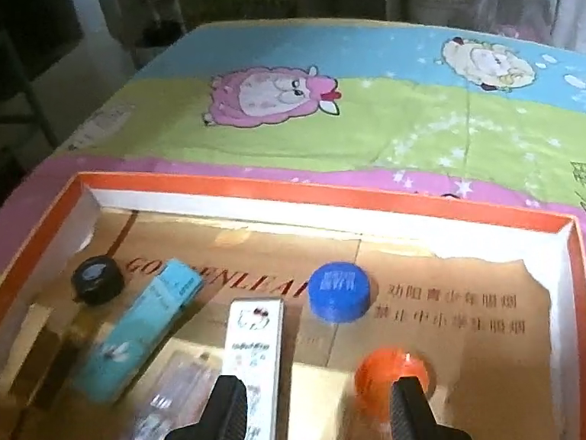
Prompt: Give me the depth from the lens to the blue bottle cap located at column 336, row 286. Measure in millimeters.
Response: 220 mm

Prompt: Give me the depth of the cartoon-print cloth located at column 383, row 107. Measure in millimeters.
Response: 345 mm

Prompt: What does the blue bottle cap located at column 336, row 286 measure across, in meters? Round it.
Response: 0.03 m

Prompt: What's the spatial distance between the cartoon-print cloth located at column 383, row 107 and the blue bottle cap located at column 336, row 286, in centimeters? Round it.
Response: 19 cm

